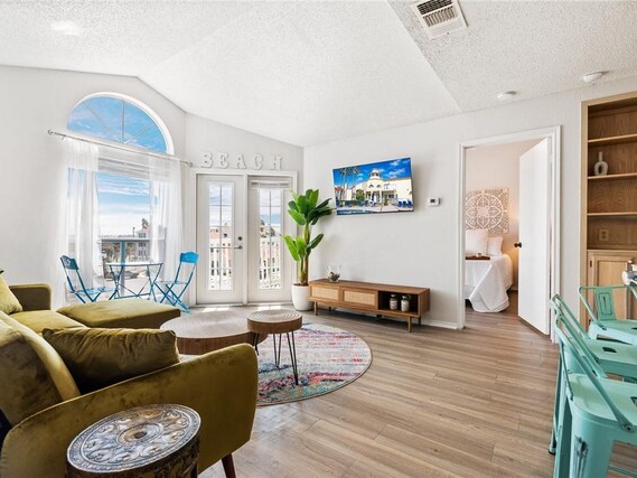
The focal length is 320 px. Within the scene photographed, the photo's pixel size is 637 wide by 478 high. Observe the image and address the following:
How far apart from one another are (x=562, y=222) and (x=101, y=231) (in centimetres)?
538

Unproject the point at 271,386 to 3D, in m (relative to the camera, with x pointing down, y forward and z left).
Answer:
(1.12, 2.45, 0.35)

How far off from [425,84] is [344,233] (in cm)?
225

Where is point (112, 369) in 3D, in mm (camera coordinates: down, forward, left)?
(475, 1181, 747)

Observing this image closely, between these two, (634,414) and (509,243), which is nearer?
(634,414)

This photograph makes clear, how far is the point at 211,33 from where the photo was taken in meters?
3.11

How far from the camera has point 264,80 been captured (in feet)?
12.0

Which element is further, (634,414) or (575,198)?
(575,198)

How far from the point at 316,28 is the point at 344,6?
0.36 m

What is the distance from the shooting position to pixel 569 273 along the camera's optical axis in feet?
10.4

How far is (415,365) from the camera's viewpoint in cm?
280

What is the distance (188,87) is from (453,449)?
468 cm

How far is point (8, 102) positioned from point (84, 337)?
3.62m

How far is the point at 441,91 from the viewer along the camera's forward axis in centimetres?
335

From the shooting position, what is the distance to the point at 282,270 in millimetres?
5349

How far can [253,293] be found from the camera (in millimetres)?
5241

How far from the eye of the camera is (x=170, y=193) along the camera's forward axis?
186 inches

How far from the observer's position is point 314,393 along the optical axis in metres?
2.33

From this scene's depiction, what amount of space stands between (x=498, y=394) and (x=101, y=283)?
4532 mm

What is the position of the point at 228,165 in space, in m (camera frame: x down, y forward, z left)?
(-1.18, 5.14, 1.42)

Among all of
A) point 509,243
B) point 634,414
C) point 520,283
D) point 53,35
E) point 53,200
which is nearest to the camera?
point 634,414

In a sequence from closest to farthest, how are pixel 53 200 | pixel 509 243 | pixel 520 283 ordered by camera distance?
pixel 53 200 < pixel 520 283 < pixel 509 243

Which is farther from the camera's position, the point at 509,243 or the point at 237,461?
the point at 509,243
